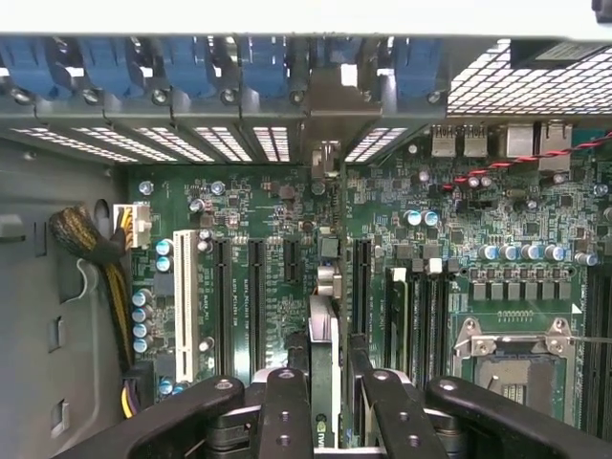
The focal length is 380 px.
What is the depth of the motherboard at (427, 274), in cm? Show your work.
Real span ≈ 27.7 cm
Edges: (132, 255), (587, 285)
Span in the image = √((587 − 132)² + (285 − 255)²) = 456 px
Depth = focal length × real span / span in the image = 380 × 27.7 / 456 = 23.1 cm
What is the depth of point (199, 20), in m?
0.070
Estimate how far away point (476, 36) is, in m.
0.072
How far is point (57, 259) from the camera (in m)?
0.166
